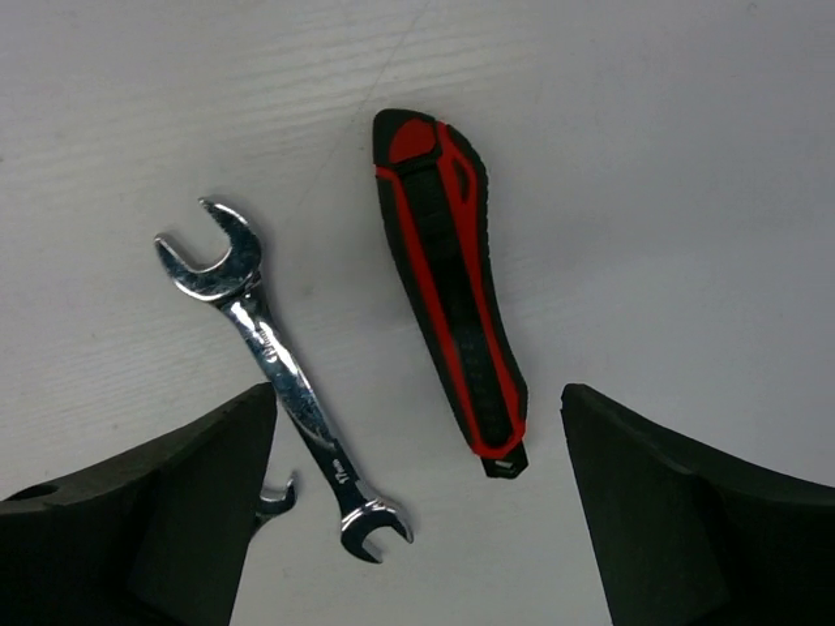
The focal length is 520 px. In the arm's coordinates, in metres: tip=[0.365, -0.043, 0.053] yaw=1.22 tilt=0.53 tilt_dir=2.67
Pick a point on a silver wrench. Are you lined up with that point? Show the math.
Silver wrench: pixel (281, 372)
Where the gripper would land: (406, 323)
Offset right in the image ≈ -0.053 m
Offset up in the image ≈ -0.019 m
Image right, in the arm's axes = (cos(yaw), sin(yaw)) = (cos(1.22), sin(1.22)) = (0.344, 0.939)
Image up, in the arm's axes = (-sin(yaw), cos(yaw)) = (-0.939, 0.344)
Move = offset right × image right + offset up × image up = -0.053 × (0.344, 0.939) + (-0.019) × (-0.939, 0.344) = (0.000, -0.056) m
New position = tip + move = (0.365, -0.043) + (0.000, -0.056) = (0.365, -0.099) m
Distance to move = √(0.000² + (-0.056)²) = 0.056 m
Lined up (within 0.02 m)? 0.056 ≥ 0.02, so no
